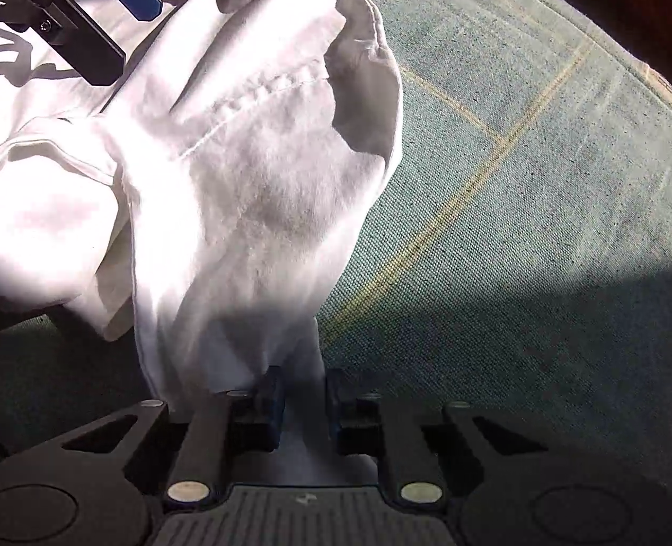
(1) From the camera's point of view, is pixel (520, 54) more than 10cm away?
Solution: Yes.
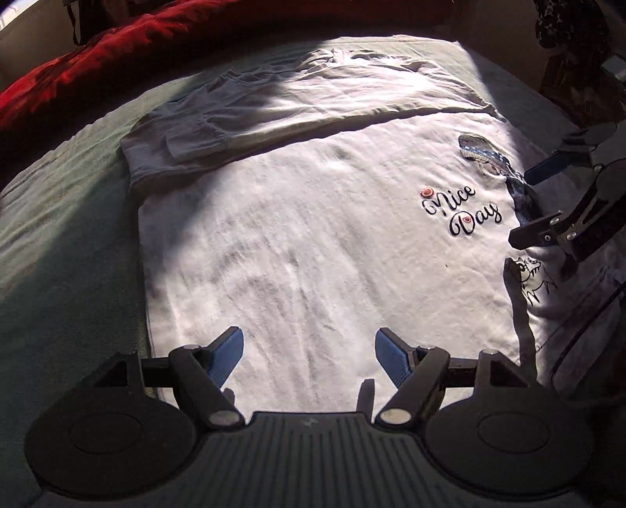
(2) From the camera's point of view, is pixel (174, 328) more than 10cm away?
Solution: Yes.
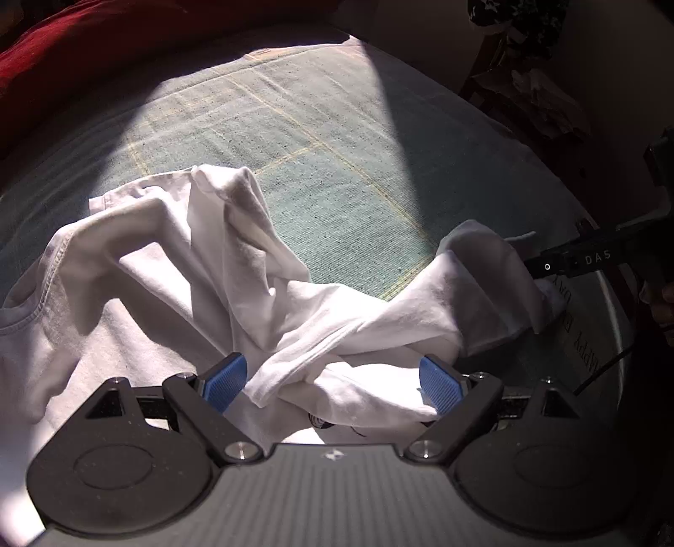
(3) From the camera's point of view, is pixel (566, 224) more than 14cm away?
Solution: Yes.
